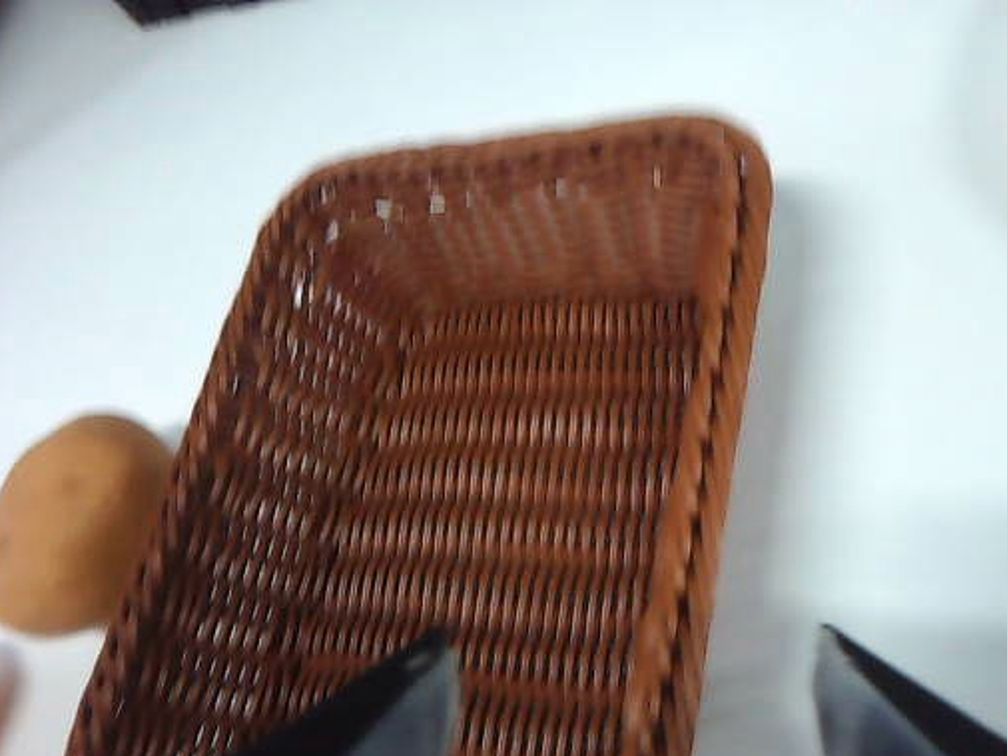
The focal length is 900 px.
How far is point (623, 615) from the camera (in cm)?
30.0
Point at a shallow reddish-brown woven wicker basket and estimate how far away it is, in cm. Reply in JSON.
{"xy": [467, 419], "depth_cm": 34.6}
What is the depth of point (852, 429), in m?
0.306
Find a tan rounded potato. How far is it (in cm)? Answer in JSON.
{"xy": [72, 513], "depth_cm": 32.8}
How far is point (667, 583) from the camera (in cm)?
23.0
